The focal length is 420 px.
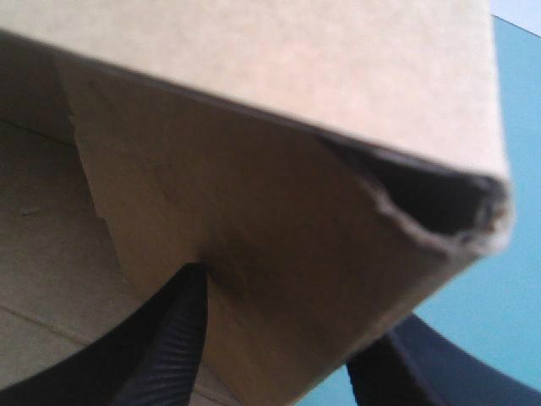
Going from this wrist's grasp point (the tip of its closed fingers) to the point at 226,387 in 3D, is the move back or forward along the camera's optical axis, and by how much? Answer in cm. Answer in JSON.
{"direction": "forward", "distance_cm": 8.4}

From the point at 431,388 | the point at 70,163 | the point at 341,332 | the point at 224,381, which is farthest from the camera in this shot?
the point at 70,163

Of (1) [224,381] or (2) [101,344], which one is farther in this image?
(1) [224,381]

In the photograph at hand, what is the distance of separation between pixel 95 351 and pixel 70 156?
0.22m

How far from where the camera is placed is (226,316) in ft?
0.46

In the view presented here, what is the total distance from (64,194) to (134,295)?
0.255ft

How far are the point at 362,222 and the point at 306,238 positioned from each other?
0.02 metres

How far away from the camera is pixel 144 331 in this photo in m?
0.08

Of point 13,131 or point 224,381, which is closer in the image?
point 224,381

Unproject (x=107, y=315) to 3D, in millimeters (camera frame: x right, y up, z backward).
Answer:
(-84, -68, -218)

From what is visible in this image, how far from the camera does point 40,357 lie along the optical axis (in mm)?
206

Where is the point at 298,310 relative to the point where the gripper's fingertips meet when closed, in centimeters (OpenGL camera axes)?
(0.6, 0.2, 2.3)

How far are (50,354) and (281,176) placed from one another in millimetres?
193

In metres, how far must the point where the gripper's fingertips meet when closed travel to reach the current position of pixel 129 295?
0.13

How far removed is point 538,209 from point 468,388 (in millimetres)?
252

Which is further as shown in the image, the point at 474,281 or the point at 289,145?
the point at 474,281

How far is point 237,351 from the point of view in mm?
157

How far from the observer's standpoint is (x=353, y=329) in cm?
8.7

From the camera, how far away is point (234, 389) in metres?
0.20

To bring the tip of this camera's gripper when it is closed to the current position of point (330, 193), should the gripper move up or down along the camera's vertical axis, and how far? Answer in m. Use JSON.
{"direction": "up", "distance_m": 0.031}

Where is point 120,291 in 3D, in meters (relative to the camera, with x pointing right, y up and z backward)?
(-0.080, -0.058, -0.225)

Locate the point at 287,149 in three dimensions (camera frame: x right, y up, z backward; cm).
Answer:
(0.3, 0.6, -6.8)

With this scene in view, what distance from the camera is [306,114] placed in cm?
6.6

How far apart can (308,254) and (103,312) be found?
174 mm

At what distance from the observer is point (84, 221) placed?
0.797 ft

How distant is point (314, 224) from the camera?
0.07 metres

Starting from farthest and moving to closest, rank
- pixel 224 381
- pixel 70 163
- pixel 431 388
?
pixel 70 163 → pixel 224 381 → pixel 431 388
